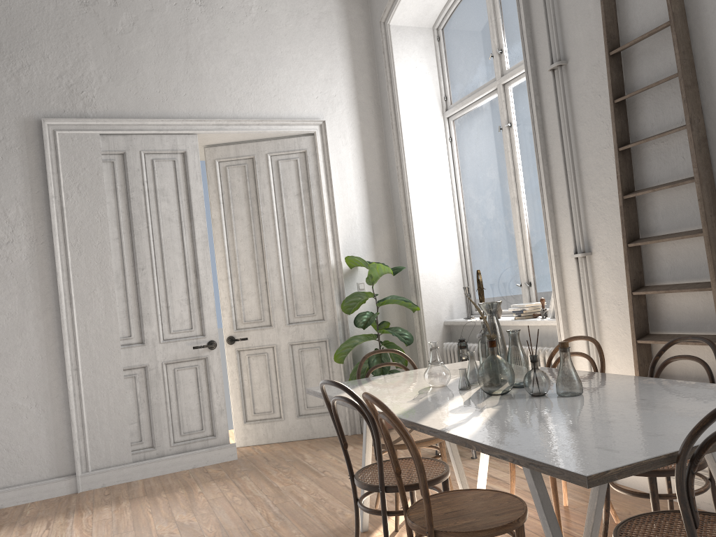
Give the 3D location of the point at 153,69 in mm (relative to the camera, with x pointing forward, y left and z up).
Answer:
(5268, 1738, 1735)

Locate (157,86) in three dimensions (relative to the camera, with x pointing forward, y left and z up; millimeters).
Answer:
(5269, 1702, 1593)

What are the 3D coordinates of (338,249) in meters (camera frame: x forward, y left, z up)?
(5.75, 0.18, 0.23)

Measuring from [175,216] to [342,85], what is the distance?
6.65 ft

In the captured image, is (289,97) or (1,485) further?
(289,97)

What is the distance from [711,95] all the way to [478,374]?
1.71m

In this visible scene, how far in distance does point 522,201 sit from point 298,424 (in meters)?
2.81

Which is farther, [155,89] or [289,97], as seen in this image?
[289,97]

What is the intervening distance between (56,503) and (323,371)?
2.37 meters

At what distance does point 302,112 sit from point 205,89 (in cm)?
89

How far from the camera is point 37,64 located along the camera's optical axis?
493 centimetres

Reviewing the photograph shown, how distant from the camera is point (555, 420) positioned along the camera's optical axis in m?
2.06

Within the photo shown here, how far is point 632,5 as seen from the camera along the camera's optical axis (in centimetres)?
325

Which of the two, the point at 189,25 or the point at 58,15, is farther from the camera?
the point at 189,25

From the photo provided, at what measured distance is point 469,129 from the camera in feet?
18.4

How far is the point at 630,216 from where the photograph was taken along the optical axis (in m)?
3.31

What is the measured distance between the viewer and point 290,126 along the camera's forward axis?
5691 millimetres

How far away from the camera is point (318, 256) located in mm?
5752

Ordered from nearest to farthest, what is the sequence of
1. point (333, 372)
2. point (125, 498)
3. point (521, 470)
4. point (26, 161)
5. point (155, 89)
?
1. point (521, 470)
2. point (125, 498)
3. point (26, 161)
4. point (155, 89)
5. point (333, 372)

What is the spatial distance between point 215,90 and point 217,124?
0.31m

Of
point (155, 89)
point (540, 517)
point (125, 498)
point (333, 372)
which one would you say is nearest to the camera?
point (540, 517)

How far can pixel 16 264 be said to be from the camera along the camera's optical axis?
4765 mm

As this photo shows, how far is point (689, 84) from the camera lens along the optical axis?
2914mm
